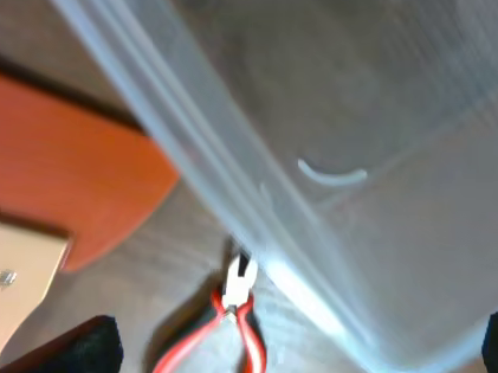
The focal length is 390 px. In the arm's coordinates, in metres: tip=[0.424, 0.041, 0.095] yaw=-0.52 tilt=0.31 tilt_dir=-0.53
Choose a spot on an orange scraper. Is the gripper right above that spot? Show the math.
Orange scraper: pixel (39, 164)
Where the gripper would land: (235, 175)
Offset right in the picture ≈ -0.077 m
Offset up in the picture ≈ 0.018 m
Picture right, in the arm's axes = (cos(yaw), sin(yaw)) = (cos(-0.52), sin(-0.52)) = (0.868, -0.497)
Picture up, in the arm's axes = (-sin(yaw), cos(yaw)) = (0.497, 0.868)
Move = offset right × picture right + offset up × picture up = -0.077 × (0.868, -0.497) + 0.018 × (0.497, 0.868) = (-0.058, 0.054) m
Target = tip + move = (0.424, 0.041) + (-0.058, 0.054) = (0.366, 0.095) m
Distance to move = √((-0.058)² + 0.054²) = 0.079 m
Lined up (within 0.02 m)? 0.079 ≥ 0.02, so no
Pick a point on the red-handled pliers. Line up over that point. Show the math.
Red-handled pliers: pixel (231, 298)
Where the gripper would land: (235, 175)
Offset right in the picture ≈ -0.008 m
Offset up in the picture ≈ -0.068 m
Picture right, in the arm's axes = (cos(yaw), sin(yaw)) = (cos(-0.52), sin(-0.52)) = (0.868, -0.497)
Picture up, in the arm's axes = (-sin(yaw), cos(yaw)) = (0.497, 0.868)
Move = offset right × picture right + offset up × picture up = -0.008 × (0.868, -0.497) + (-0.068) × (0.497, 0.868) = (-0.041, -0.055) m
Target = tip + move = (0.424, 0.041) + (-0.041, -0.055) = (0.383, -0.014) m
Distance to move = √((-0.041)² + (-0.055)²) = 0.069 m
Lined up before moving (within 0.02 m)? 0.069 ≥ 0.02, so no
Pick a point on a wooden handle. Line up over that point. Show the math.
Wooden handle: pixel (8, 258)
Where the gripper would land: (235, 175)
Offset right in the picture ≈ -0.096 m
Offset up in the picture ≈ -0.019 m
Picture right, in the arm's axes = (cos(yaw), sin(yaw)) = (cos(-0.52), sin(-0.52)) = (0.868, -0.497)
Picture up, in the arm's axes = (-sin(yaw), cos(yaw)) = (0.497, 0.868)
Move = offset right × picture right + offset up × picture up = -0.096 × (0.868, -0.497) + (-0.019) × (0.497, 0.868) = (-0.093, 0.031) m
Target = tip + move = (0.424, 0.041) + (-0.093, 0.031) = (0.331, 0.072) m
Distance to move = √((-0.093)² + 0.031²) = 0.098 m
Lined up before moving (within 0.02 m)? 0.098 ≥ 0.02, so no
